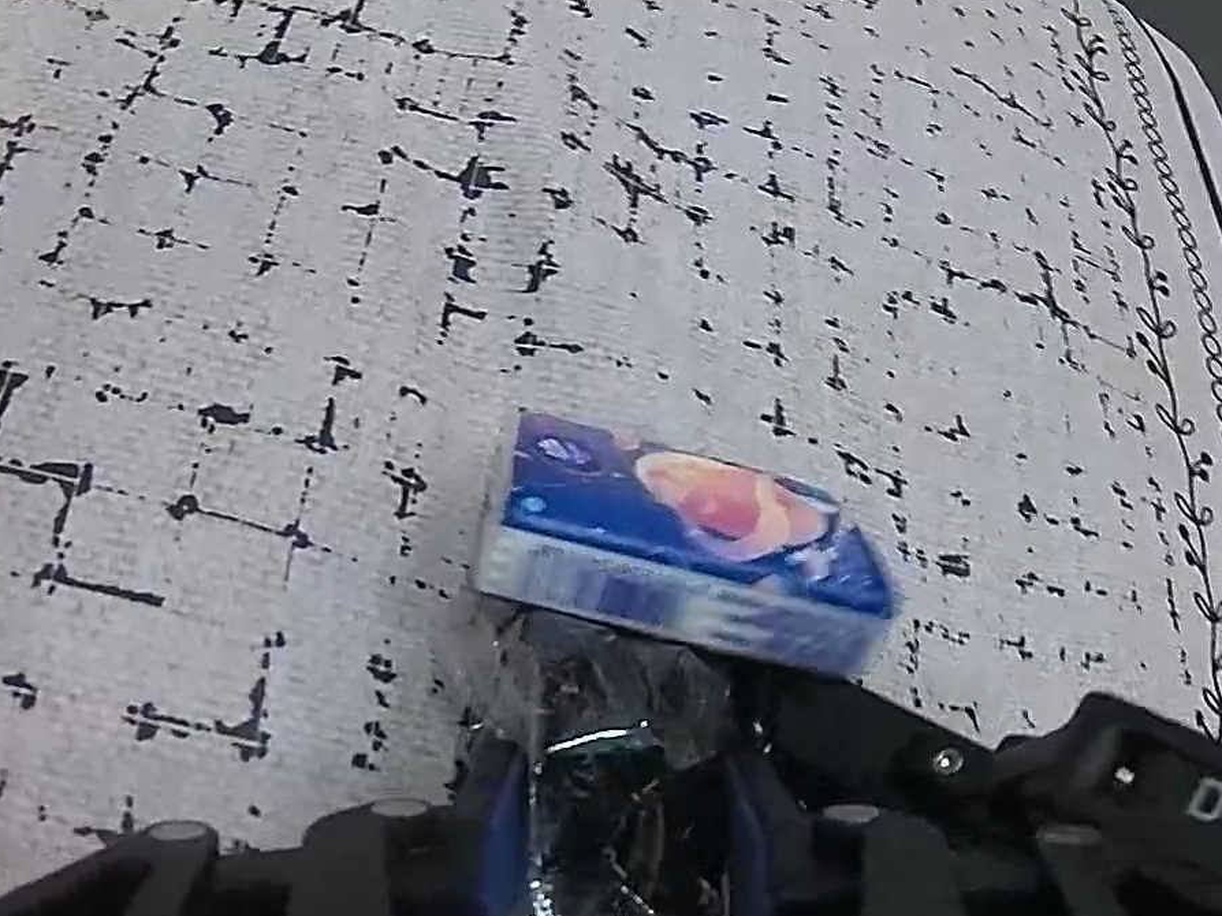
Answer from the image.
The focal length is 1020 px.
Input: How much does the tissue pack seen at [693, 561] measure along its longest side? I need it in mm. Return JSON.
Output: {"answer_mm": 70}
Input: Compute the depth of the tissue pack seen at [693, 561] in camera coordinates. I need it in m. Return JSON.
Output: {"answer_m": 0.161}
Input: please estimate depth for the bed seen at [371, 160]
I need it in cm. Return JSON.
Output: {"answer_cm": 22.1}
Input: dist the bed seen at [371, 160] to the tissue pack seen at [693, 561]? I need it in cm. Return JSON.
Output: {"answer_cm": 13.0}
